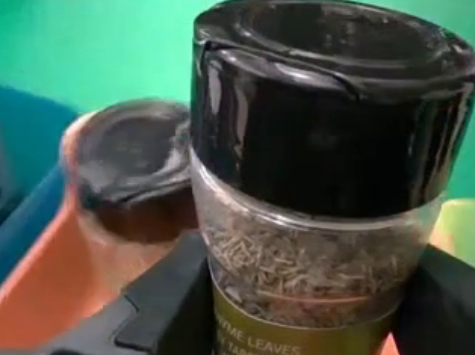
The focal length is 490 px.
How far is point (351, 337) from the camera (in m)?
0.082
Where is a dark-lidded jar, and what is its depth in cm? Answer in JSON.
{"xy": [336, 82], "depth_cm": 6.0}
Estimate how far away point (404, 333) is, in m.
0.090
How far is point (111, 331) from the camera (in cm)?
6.2
